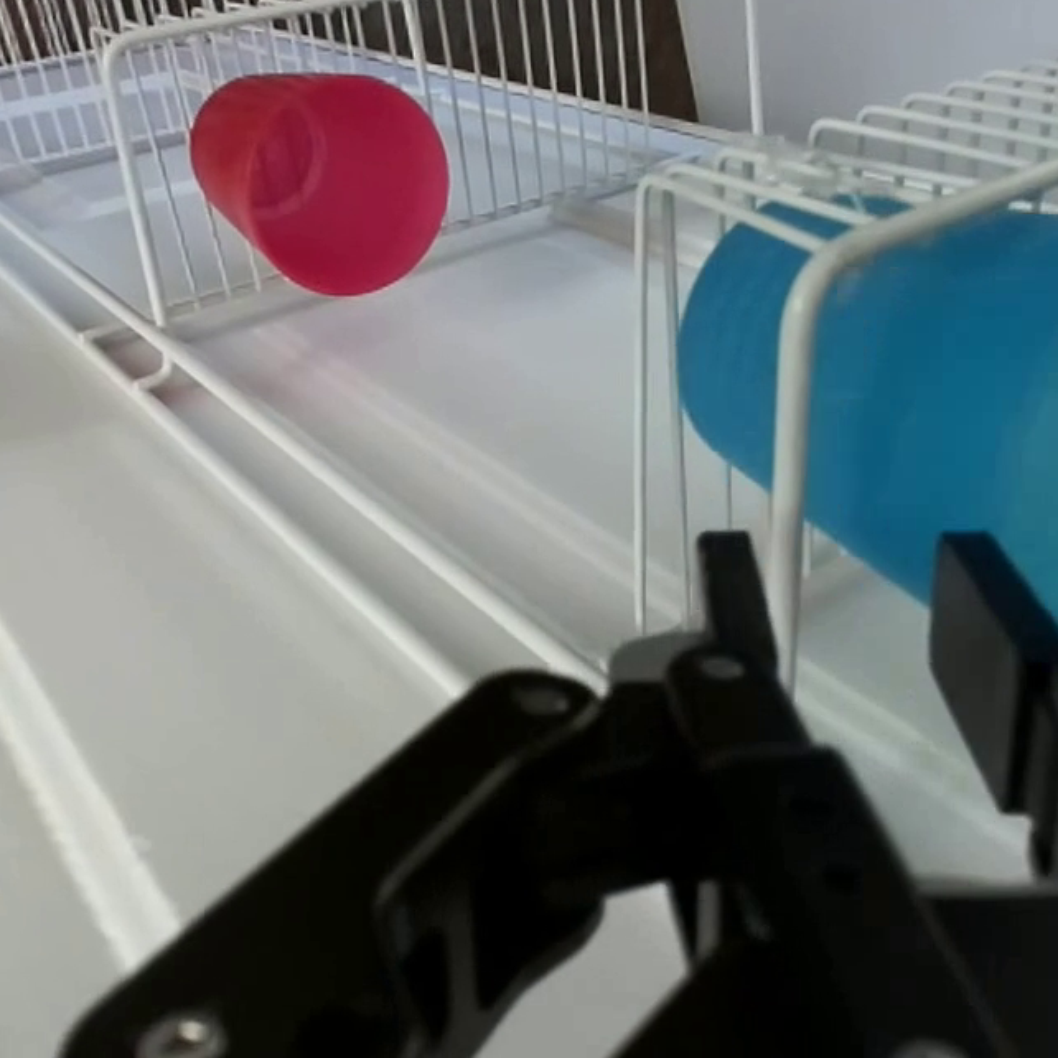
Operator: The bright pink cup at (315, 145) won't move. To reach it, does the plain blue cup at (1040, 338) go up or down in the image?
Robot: up
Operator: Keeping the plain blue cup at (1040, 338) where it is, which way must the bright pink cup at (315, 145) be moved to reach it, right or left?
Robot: right
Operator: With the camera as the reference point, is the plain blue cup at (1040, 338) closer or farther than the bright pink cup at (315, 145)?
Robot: closer
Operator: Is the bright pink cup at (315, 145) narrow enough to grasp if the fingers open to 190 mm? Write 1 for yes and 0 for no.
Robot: 1
